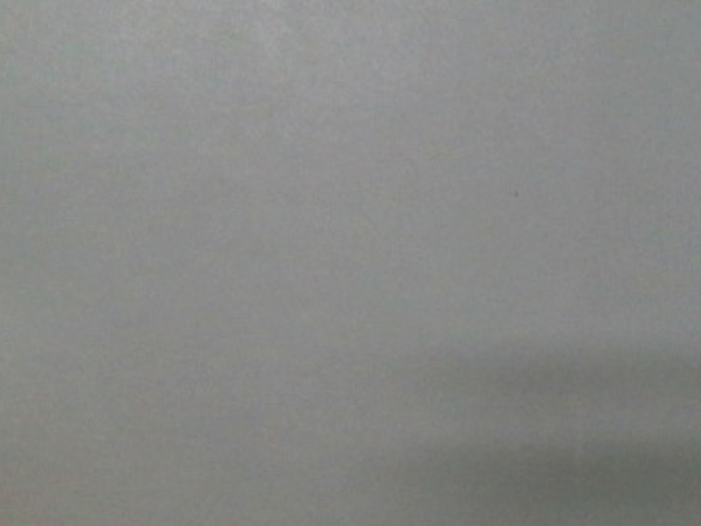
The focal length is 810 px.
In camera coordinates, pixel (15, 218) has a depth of 0.578 m.
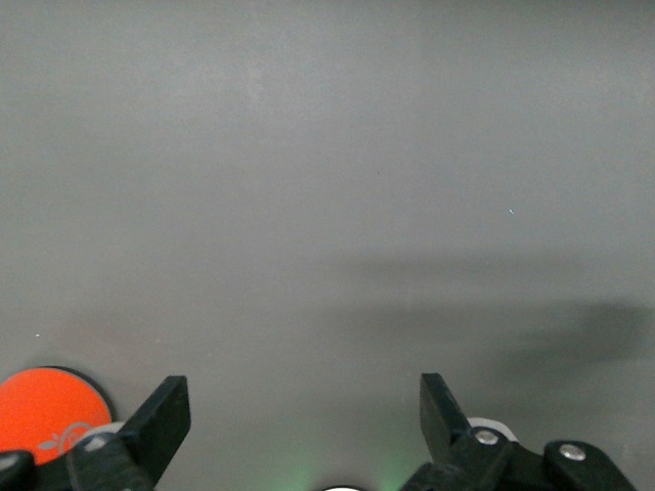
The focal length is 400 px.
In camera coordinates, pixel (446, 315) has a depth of 0.576 m.
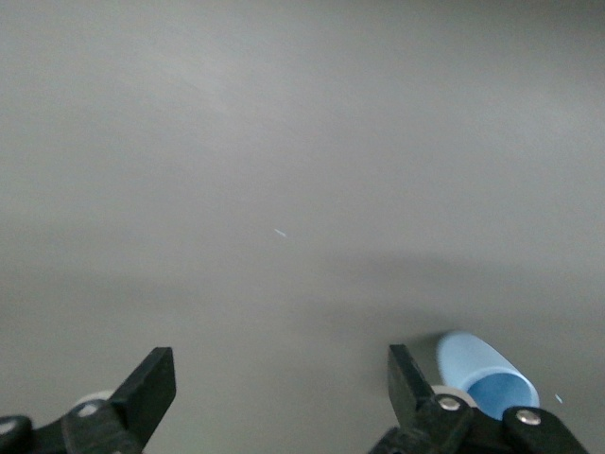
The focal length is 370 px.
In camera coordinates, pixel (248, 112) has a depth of 0.419 m.
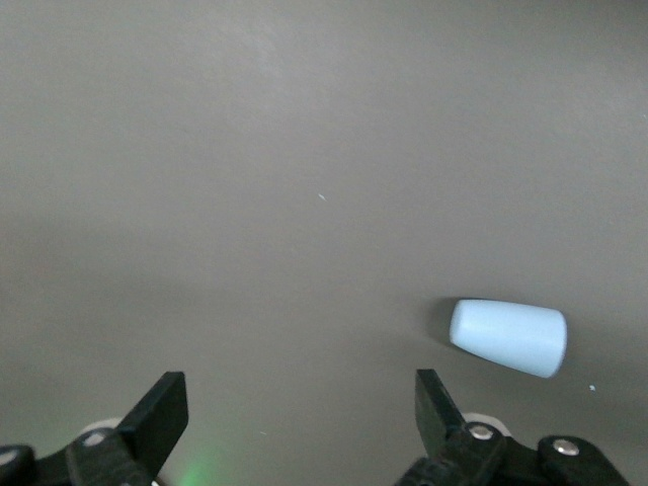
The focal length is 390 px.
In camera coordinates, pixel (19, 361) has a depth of 0.596 m.
